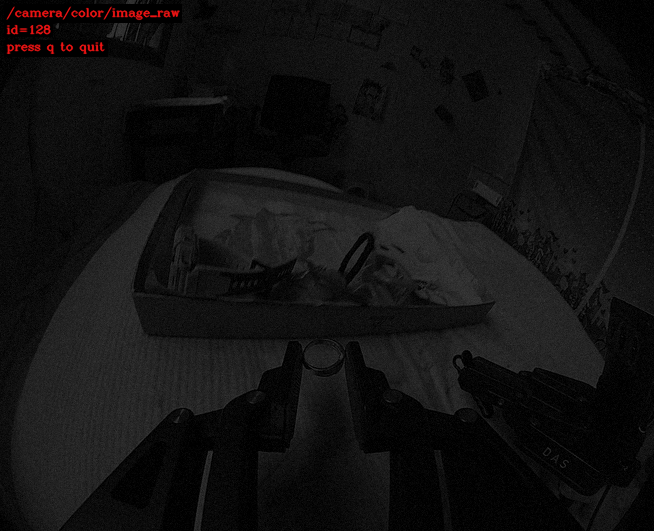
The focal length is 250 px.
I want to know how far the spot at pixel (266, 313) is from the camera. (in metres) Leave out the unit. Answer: 0.142
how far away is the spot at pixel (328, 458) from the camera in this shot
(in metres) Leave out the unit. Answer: 0.100
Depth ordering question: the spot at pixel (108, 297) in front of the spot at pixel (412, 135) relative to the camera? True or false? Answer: true
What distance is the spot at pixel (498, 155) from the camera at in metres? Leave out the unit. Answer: 2.132
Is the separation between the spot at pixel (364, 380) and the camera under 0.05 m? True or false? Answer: false
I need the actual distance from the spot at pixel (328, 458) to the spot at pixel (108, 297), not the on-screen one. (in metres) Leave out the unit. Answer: 0.190
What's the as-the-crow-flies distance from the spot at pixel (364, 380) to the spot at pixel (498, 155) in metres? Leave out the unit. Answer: 3.274
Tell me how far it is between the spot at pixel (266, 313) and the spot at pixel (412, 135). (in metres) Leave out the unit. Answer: 2.435
